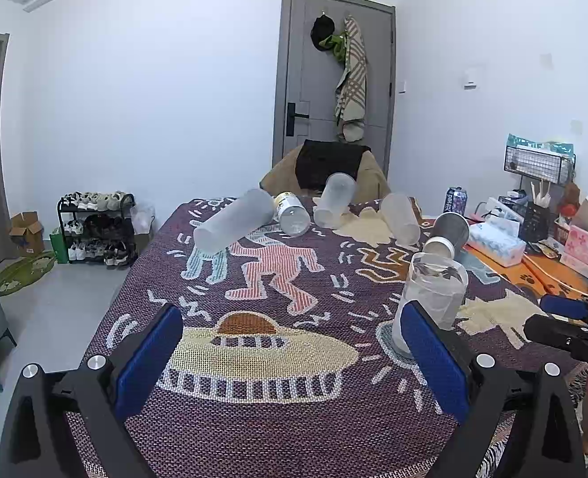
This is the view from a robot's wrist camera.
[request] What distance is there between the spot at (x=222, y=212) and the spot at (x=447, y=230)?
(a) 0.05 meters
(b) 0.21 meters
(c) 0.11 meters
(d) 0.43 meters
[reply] (d) 0.43 meters
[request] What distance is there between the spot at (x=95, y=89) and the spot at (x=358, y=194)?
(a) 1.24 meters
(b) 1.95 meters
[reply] (b) 1.95 meters
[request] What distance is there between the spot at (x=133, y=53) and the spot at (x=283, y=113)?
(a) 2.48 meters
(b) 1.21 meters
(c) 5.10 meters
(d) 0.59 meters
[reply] (b) 1.21 meters
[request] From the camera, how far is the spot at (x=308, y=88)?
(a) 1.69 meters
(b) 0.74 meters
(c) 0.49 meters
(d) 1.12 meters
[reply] (a) 1.69 meters
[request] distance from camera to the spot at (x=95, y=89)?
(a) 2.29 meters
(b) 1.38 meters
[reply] (b) 1.38 meters
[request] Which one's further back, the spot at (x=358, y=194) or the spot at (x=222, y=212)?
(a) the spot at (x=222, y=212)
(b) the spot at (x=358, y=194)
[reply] (b) the spot at (x=358, y=194)
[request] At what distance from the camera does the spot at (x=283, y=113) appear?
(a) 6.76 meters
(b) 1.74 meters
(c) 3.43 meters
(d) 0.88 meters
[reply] (b) 1.74 meters
